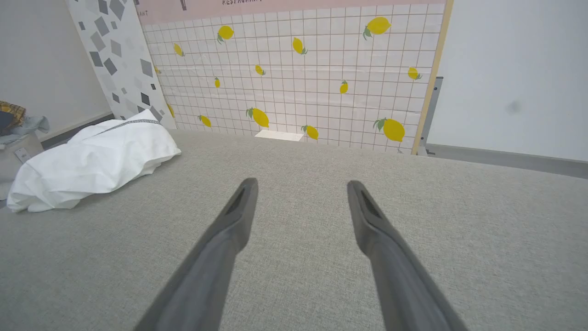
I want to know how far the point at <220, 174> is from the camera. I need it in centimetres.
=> 36.7 cm
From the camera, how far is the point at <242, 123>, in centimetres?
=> 111.7 cm
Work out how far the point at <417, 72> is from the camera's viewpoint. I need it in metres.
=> 0.742 m
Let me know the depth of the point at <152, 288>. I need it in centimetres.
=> 21.9 cm
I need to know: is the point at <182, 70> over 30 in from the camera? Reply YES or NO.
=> YES
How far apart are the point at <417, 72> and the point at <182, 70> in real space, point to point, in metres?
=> 1.018 m
